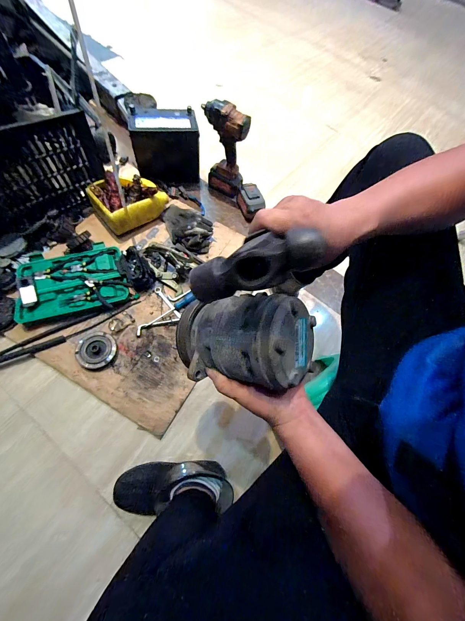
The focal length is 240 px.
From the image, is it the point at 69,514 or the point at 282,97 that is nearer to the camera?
the point at 69,514

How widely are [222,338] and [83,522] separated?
629 mm

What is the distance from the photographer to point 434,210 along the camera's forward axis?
283 millimetres

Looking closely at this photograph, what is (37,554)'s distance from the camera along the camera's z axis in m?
0.529

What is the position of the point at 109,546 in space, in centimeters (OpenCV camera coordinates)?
(-27.8, 53.2, 53.8)

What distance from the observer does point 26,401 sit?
62.4cm

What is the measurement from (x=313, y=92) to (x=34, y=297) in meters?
1.873

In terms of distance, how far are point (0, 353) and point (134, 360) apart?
13.72 inches

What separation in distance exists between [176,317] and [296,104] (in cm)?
143.9

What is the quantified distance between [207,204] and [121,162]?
0.416m

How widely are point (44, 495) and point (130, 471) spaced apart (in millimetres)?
213

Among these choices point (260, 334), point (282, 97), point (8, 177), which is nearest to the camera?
point (260, 334)

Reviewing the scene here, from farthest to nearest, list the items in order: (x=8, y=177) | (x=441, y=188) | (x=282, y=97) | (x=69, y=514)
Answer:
(x=282, y=97) > (x=8, y=177) > (x=69, y=514) > (x=441, y=188)

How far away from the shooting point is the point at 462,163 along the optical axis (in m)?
0.284

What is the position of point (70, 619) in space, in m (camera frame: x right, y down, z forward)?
(-0.329, 0.626, 0.485)

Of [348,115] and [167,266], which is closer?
[167,266]

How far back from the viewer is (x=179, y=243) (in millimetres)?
831

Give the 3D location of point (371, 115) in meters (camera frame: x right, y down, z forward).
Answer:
(0.848, -1.194, 1.459)

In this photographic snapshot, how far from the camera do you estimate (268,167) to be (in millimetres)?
1202

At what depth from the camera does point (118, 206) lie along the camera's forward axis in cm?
77.7

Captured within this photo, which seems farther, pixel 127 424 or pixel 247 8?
pixel 247 8

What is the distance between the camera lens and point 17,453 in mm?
589

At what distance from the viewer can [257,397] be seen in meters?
0.282
